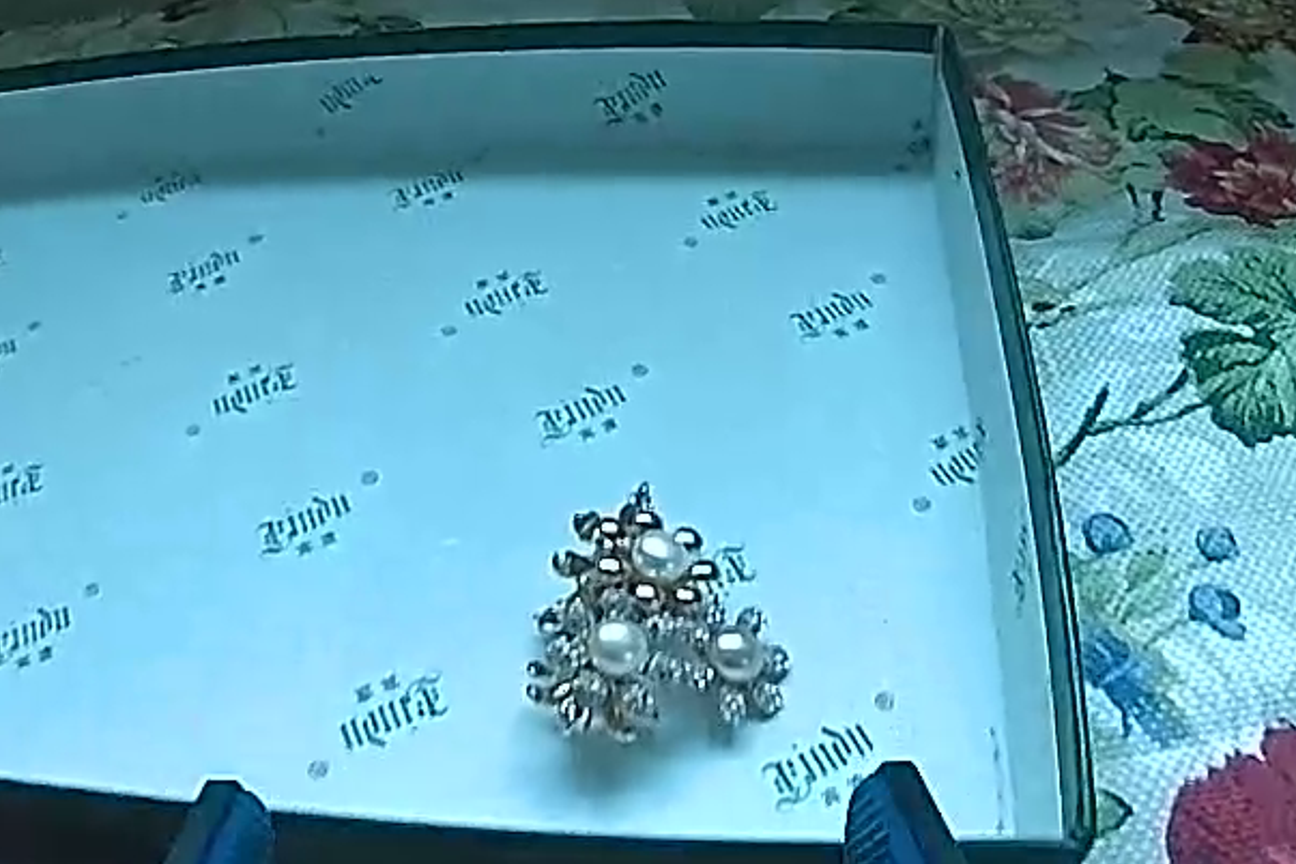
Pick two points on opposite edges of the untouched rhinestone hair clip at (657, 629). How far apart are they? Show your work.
True size ≈ 3.5 cm
Edge pixels: (552, 710), (721, 581)
Size in pixels = √((721 − 552)² + (710 − 581)²) = 213 px
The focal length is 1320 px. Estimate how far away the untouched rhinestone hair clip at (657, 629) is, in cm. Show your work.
Distance = focal length × true size ÷ size in pixels = 1320 × 3.5 ÷ 213 = 21.7 cm
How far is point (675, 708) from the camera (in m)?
0.216
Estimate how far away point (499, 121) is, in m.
0.325
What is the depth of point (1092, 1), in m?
0.406
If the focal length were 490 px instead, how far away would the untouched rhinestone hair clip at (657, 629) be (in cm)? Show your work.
Distance = focal length × true size ÷ size in pixels = 490 × 3.5 ÷ 213 = 8.1 cm
